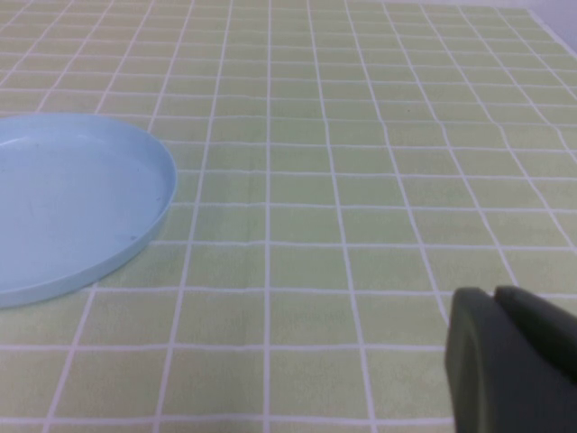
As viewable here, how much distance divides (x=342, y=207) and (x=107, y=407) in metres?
0.21

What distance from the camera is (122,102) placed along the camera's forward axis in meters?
0.49

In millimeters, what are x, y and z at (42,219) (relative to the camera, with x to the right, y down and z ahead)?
(-159, -6, 360)

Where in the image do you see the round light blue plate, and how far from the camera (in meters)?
[72,203], 0.374 meters

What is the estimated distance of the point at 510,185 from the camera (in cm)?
42.7

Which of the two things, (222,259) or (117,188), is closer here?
(222,259)

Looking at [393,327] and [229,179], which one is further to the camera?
[229,179]

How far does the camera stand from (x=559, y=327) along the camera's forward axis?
0.10m

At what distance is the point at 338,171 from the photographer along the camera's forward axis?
1.406 ft

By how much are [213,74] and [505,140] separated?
0.28 metres

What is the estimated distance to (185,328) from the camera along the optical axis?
0.30 metres

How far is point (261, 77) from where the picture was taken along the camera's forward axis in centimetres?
55.2

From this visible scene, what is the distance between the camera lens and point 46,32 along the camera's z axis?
1.969 feet

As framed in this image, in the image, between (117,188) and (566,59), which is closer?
(117,188)

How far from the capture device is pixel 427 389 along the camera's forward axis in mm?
279

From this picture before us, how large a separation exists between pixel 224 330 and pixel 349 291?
79mm

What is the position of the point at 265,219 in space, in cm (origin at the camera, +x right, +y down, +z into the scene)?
(-1.5, -0.6, 37.7)

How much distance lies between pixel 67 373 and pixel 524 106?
46.7cm
